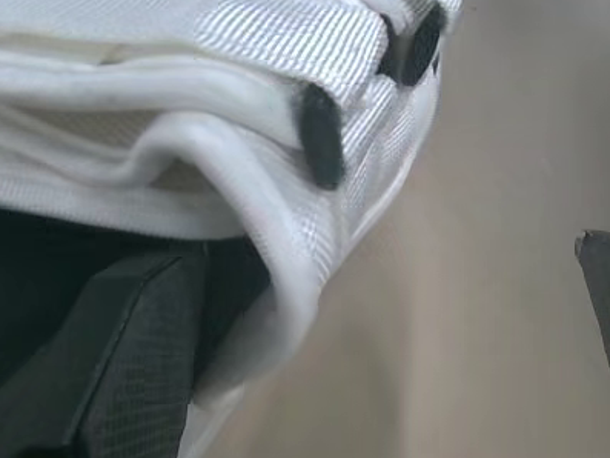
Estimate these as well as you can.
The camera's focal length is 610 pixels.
Relative to the camera, the surface at (504, 351) sits at a depth of 14 cm.
Between the surface at (455, 160) and the surface at (154, 449), the one more in the foreground is the surface at (154, 449).
A string stretched from the surface at (321, 384) to the surface at (128, 377) would measure 7 cm.
Depth-wise, of the surface at (321, 384) and the surface at (71, 377), the nearer is the surface at (71, 377).
Seen from the camera, the surface at (128, 377) lies at a depth of 7 cm.
